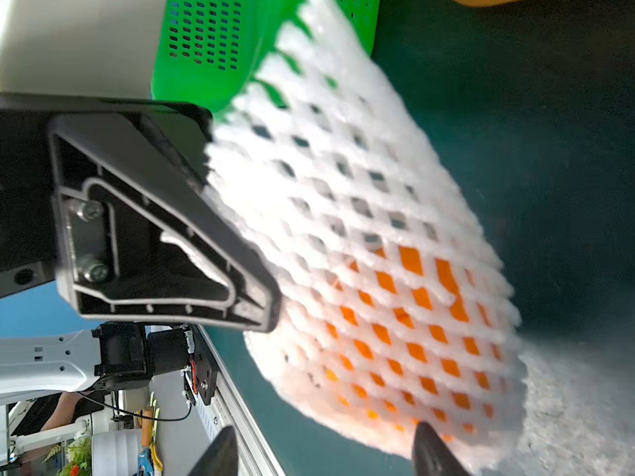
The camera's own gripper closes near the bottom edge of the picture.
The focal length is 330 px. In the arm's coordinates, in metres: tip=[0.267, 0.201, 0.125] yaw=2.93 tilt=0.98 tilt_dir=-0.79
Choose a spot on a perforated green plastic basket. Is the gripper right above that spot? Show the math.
Perforated green plastic basket: at (223, 20)
Where the gripper would land: (363, 431)
Gap right in the image ≈ -0.275 m
Gap up in the image ≈ 0.296 m
Image right, in the arm's axes = (cos(yaw), sin(yaw)) = (cos(2.93), sin(2.93)) = (-0.978, 0.210)
Image up, in the arm's axes = (-sin(yaw), cos(yaw)) = (-0.210, -0.978)
Move = gap right × image right + gap up × image up = -0.275 × (-0.978, 0.210) + 0.296 × (-0.210, -0.978) = (0.207, -0.347) m
Target = tip + move = (0.267, 0.201) + (0.207, -0.347) = (0.474, -0.146) m
Length of the move = √(0.207² + (-0.347)²) = 0.404 m
Lined up (within 0.02 m)? 0.404 ≥ 0.02, so no
